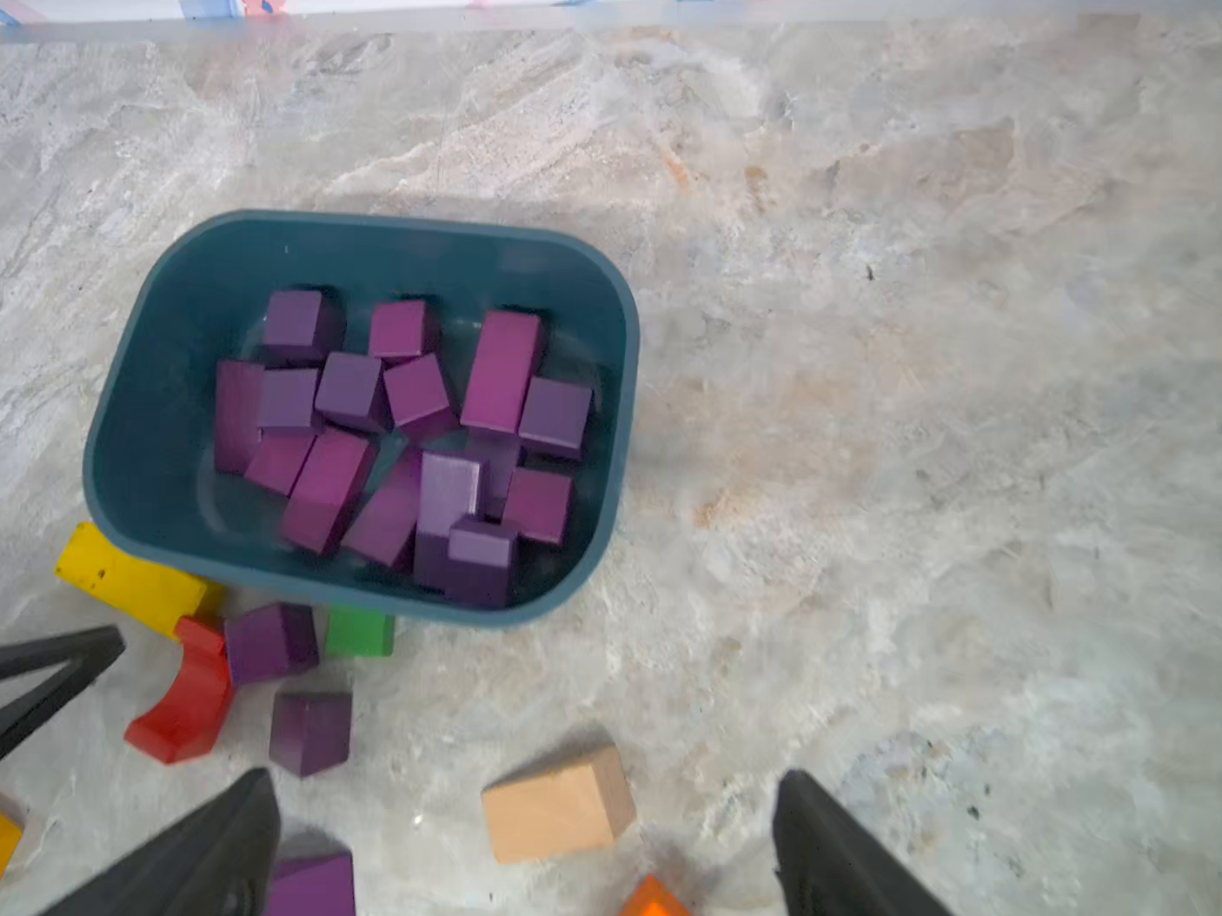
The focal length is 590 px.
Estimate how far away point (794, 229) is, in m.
0.316
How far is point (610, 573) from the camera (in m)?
0.280
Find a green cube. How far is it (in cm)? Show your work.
Location: (359, 629)
Opposite edges: (328, 631), (393, 632)
Apparent size = sqrt((393 - 328)^2 + (632 - 631)^2) = 65 px
Real size: about 3.1 cm
Depth = focal length * real size / apparent size = 590 * 3.1 / 65 = 28.1 cm
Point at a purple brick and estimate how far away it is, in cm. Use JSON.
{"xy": [272, 636], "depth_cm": 26.6}
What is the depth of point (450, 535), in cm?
26.3
